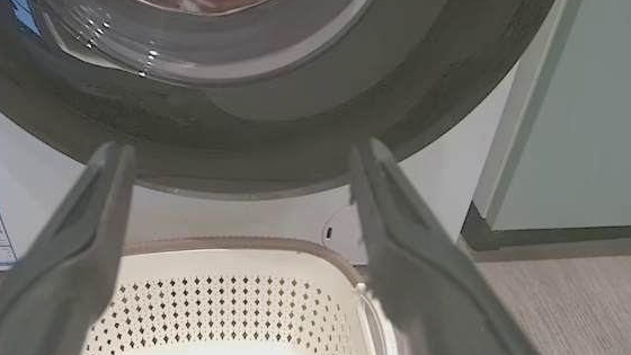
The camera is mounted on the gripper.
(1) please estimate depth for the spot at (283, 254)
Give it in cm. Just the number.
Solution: 57.8
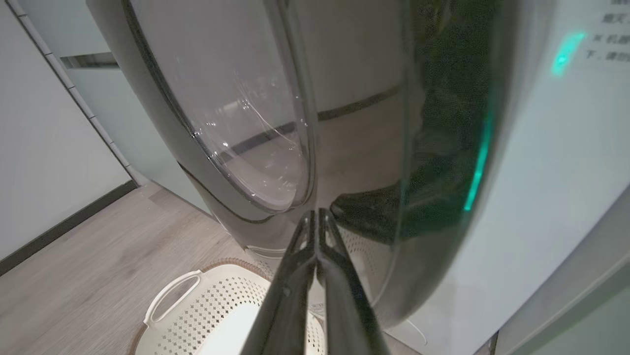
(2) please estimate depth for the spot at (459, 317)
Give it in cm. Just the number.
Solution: 26.8
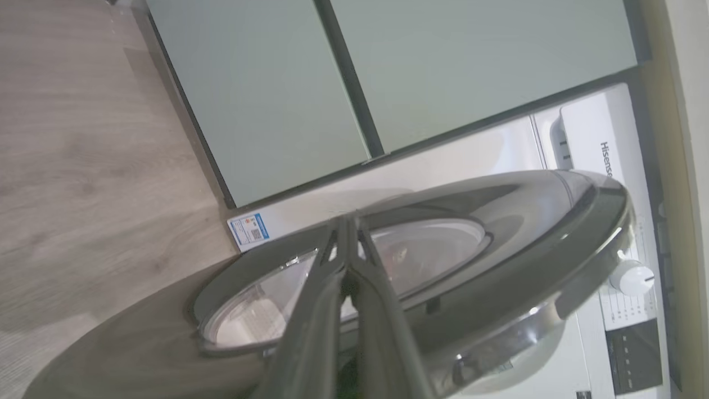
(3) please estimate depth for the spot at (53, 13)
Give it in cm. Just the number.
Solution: 52.7
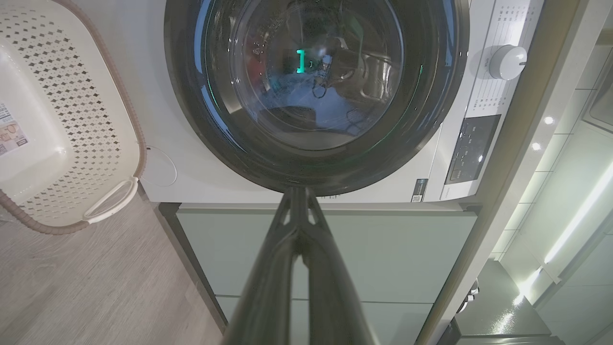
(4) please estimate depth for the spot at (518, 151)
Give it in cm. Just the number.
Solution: 45.1
